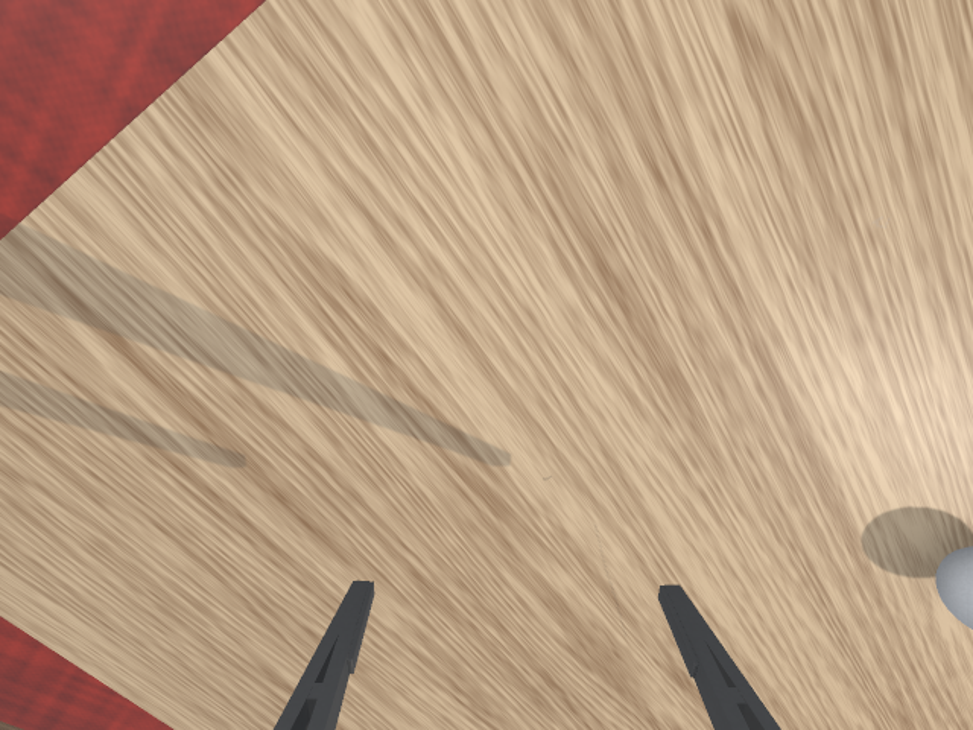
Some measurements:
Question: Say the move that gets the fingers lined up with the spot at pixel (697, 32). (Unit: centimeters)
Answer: 3.6 cm to the right, 12.0 cm up

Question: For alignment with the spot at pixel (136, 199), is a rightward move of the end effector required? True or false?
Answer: False

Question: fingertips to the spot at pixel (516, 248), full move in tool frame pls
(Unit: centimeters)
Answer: 0.0 cm to the left, 7.7 cm up, 2.7 cm forward

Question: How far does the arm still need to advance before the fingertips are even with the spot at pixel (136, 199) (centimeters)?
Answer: About 2.5 cm

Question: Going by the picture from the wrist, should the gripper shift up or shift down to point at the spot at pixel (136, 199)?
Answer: Up

